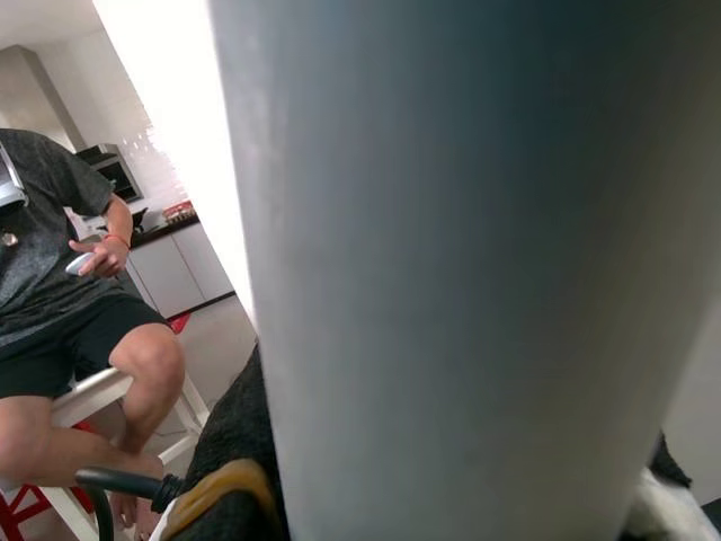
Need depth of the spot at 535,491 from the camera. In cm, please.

6.1 cm

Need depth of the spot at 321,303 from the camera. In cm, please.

5.5 cm

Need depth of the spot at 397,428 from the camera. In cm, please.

5.7 cm

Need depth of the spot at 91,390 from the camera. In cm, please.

95.4 cm

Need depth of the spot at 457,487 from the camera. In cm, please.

6.0 cm

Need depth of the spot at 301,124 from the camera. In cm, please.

4.8 cm

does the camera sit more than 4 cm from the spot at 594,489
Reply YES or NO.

YES

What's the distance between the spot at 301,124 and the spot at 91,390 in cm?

110.2 cm

